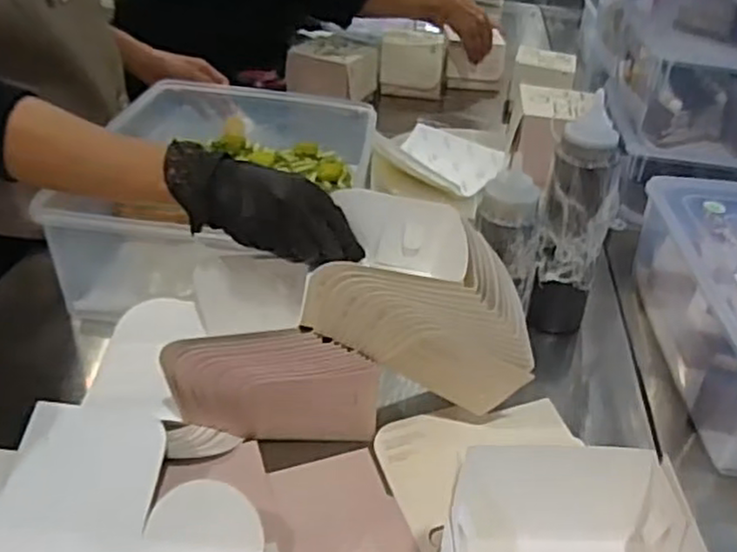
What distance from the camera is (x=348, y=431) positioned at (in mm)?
583

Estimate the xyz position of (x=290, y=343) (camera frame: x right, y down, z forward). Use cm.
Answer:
(-5.6, 5.3, 54.0)

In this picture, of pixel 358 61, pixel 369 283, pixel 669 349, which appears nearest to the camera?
pixel 369 283

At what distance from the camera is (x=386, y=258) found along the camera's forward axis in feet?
2.048

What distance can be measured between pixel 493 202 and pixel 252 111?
55.6 centimetres

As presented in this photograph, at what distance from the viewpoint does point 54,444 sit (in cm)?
54.9

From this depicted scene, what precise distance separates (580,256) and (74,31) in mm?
596

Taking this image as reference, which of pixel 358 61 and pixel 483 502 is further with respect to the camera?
pixel 358 61

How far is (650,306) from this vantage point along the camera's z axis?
755 millimetres

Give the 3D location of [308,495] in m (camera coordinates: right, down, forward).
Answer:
(-0.043, 0.172, 0.542)

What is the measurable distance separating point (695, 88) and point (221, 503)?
78.8cm

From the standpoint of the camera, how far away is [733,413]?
547 millimetres

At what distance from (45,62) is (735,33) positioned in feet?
2.647

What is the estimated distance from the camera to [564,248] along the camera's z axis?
2.217 ft

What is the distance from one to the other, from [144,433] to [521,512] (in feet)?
0.947

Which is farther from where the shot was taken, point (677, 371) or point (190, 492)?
point (677, 371)

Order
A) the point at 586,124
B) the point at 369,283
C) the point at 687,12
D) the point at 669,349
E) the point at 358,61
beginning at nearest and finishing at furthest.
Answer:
the point at 369,283
the point at 586,124
the point at 669,349
the point at 687,12
the point at 358,61

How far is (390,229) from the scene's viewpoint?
1.981 feet

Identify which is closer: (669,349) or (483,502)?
(483,502)

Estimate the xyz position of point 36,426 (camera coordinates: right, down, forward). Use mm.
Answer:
(-244, 115, 554)

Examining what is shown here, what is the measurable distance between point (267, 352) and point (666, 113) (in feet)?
1.997

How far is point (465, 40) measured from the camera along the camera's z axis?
126.2 cm

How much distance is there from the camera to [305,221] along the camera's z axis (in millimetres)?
562
